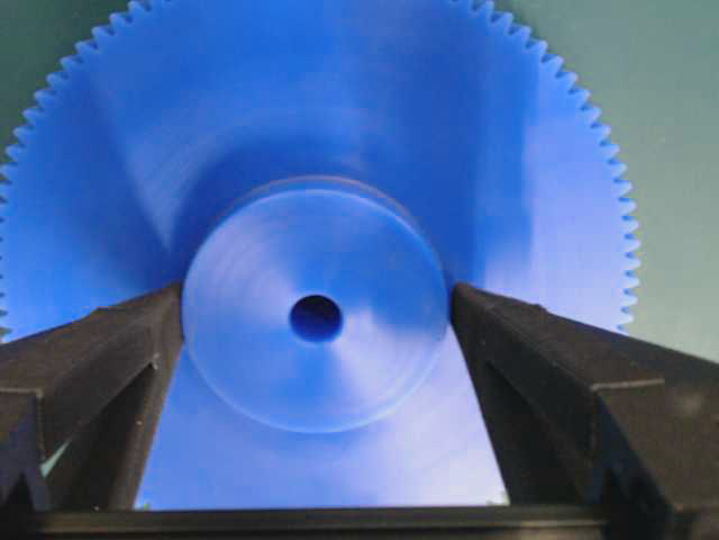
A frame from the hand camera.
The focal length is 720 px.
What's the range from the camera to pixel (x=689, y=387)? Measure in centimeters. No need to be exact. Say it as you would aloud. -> ten centimetres
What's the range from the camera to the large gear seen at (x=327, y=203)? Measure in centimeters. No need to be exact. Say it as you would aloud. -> sixteen centimetres
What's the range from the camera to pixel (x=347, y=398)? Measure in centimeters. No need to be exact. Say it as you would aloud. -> eighteen centimetres
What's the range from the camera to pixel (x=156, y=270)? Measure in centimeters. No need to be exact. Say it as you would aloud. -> eighteen centimetres
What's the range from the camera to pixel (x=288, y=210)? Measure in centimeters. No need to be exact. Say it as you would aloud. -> sixteen centimetres
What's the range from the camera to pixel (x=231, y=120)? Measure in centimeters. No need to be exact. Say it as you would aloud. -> seventeen centimetres
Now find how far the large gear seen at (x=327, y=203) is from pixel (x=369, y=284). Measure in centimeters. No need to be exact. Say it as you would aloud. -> two centimetres
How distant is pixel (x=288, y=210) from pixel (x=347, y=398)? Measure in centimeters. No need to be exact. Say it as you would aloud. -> five centimetres
